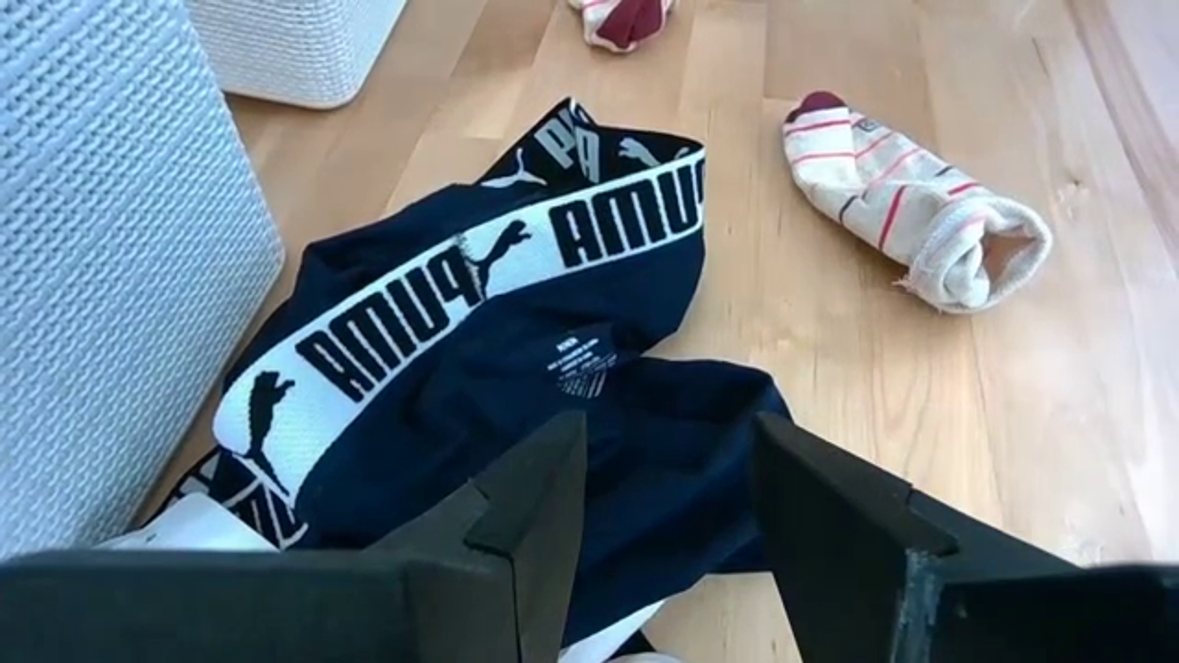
### Determine the length of the cream red-striped sock. (Unit: inches) Just the number.
5.0

